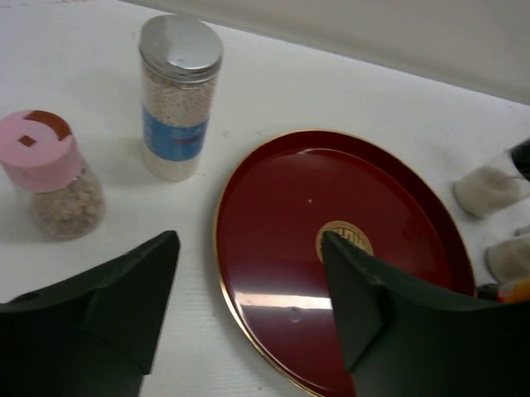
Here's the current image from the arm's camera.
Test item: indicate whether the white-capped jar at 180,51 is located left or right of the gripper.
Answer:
left
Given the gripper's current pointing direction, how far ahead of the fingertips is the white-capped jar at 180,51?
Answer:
0.14 m
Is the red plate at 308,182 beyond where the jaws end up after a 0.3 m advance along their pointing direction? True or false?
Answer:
false
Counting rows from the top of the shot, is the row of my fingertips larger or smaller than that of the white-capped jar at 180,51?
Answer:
larger
